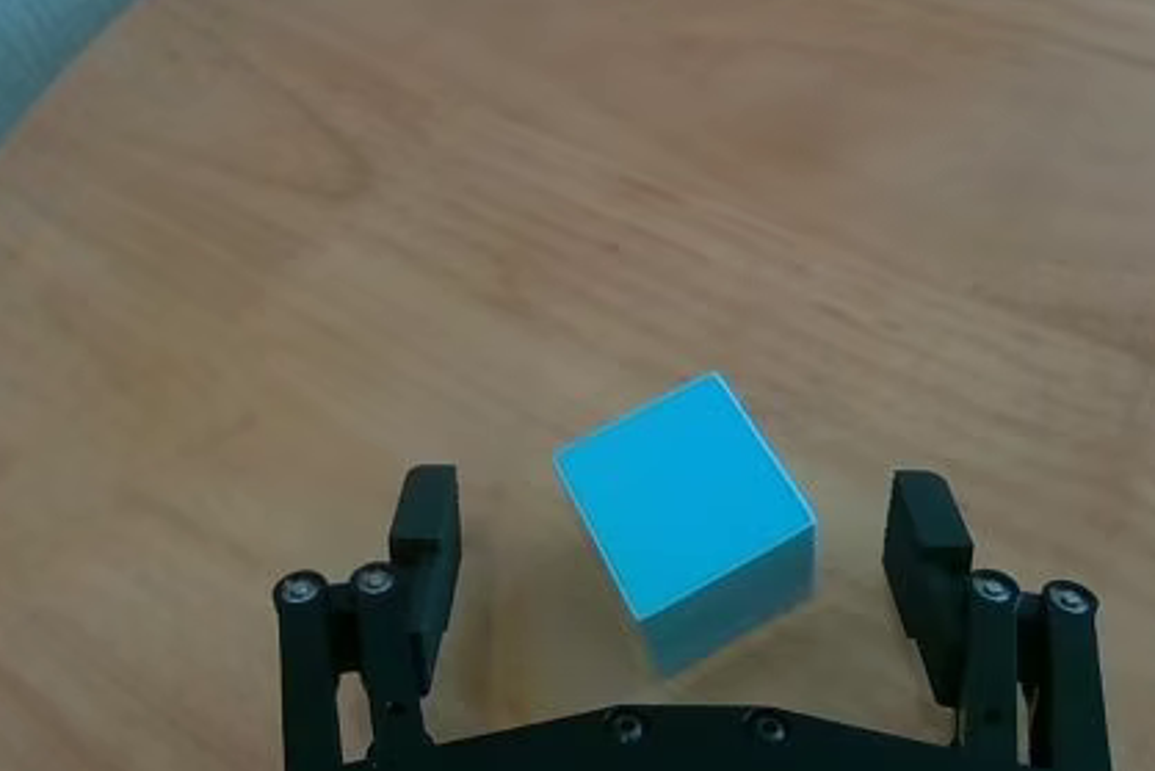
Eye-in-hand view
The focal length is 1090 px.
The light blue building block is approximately 30 mm in width.
